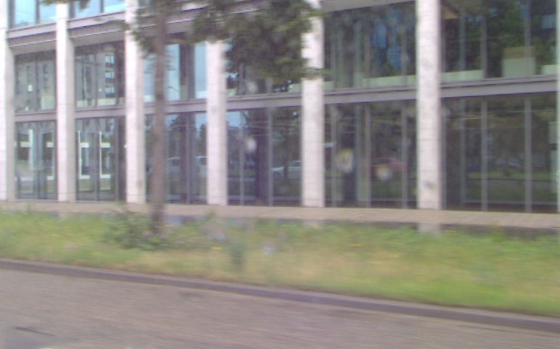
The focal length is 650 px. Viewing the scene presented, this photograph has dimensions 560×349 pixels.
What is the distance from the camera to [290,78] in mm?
12430

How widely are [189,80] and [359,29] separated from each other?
6.91m

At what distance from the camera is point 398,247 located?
11.7 metres

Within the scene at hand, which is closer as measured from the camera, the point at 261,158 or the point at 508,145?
the point at 508,145

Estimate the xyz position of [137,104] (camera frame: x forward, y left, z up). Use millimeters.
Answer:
(24591, 5519, 2614)

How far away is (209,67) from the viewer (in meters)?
23.0

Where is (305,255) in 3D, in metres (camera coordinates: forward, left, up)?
(10.55, -0.38, -1.26)

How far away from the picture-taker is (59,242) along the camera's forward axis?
34.9 ft

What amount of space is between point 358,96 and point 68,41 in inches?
487

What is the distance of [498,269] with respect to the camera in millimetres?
9348

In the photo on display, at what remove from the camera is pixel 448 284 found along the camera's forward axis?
25.2 feet

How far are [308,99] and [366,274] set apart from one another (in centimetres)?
1351

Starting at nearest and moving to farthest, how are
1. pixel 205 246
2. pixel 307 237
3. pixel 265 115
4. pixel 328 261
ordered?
1. pixel 328 261
2. pixel 205 246
3. pixel 307 237
4. pixel 265 115

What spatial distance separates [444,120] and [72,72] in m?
15.0

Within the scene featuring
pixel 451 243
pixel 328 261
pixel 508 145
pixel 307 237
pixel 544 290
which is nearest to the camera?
pixel 544 290

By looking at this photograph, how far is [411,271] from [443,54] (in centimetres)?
1397

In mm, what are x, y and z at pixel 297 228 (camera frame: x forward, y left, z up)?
(14117, -339, -1112)

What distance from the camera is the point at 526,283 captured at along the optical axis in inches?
325

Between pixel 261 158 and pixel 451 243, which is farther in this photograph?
pixel 261 158

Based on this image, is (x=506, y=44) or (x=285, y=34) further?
(x=506, y=44)

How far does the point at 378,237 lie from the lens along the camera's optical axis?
12.7 meters

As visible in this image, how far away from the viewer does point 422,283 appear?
312 inches

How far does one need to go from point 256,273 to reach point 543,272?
3.89 meters
